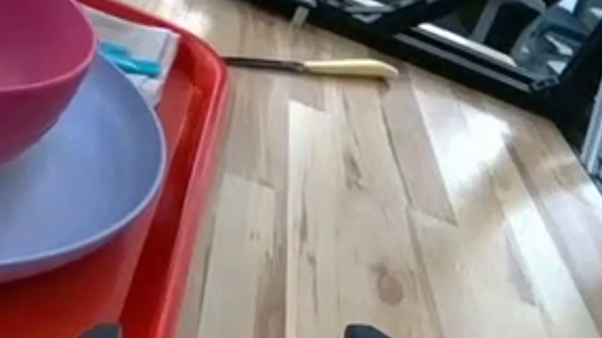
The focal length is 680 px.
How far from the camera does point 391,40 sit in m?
0.771

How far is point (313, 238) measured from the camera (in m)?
0.419

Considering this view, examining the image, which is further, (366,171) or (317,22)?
(317,22)

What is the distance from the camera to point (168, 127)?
1.447 ft

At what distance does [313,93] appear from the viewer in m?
0.602

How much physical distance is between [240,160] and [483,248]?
0.183m

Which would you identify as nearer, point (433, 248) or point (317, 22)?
point (433, 248)

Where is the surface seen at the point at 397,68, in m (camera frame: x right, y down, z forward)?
(0.096, -0.102, 0.748)

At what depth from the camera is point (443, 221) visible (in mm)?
508

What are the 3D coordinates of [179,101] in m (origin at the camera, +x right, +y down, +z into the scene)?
(-0.085, -0.047, 0.473)

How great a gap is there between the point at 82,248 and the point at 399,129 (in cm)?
39.2

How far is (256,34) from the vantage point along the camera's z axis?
66.2cm

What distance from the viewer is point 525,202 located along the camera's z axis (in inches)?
23.58

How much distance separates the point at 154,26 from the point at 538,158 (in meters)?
0.389

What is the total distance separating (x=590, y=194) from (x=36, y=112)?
1.825ft

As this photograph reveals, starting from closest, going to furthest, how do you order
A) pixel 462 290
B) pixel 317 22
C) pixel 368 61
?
pixel 462 290 < pixel 368 61 < pixel 317 22

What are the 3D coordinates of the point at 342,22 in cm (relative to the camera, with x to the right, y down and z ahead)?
(4.0, -15.4, 75.8)

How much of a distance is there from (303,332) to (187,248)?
0.074 meters

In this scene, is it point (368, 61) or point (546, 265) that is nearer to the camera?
point (546, 265)

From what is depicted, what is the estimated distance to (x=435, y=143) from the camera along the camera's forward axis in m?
0.621

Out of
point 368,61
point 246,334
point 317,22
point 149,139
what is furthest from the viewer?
point 317,22

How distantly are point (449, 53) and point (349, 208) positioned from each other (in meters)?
0.384

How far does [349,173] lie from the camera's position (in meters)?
0.508
